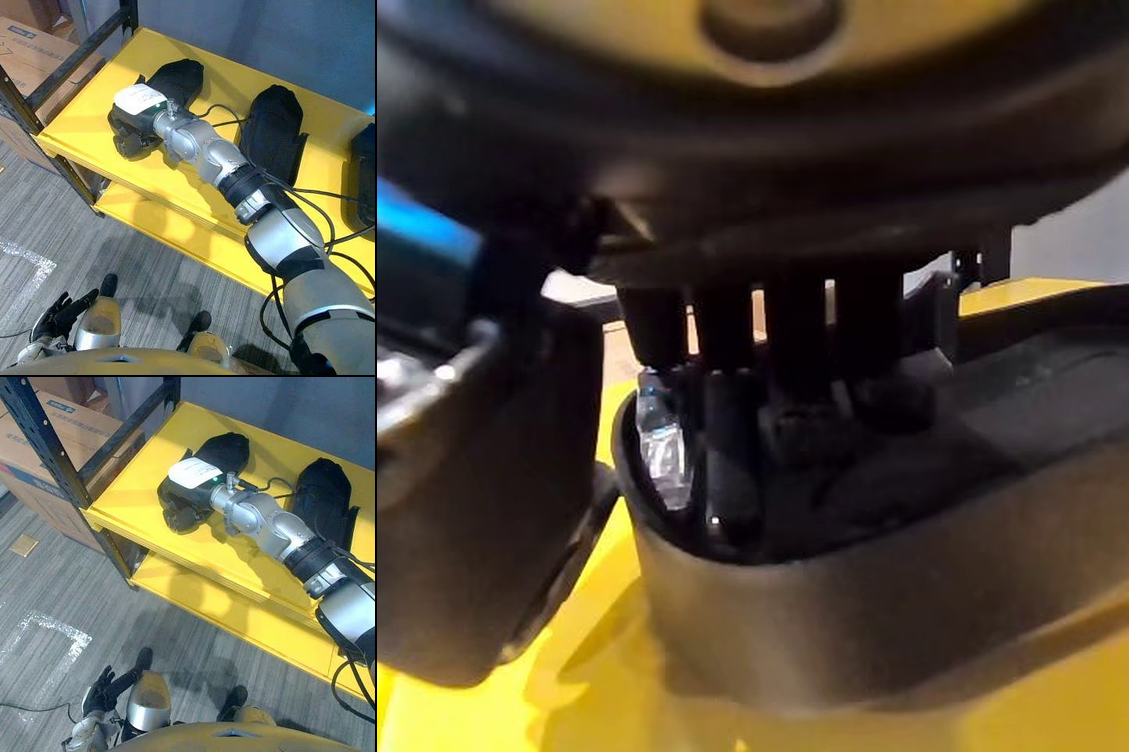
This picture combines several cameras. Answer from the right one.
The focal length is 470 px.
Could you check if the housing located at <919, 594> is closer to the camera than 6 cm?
no
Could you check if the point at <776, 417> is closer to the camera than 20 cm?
yes
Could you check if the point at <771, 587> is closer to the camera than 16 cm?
yes
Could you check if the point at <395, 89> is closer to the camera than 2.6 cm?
no
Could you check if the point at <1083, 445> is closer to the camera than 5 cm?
no
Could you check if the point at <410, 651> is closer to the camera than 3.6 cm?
no
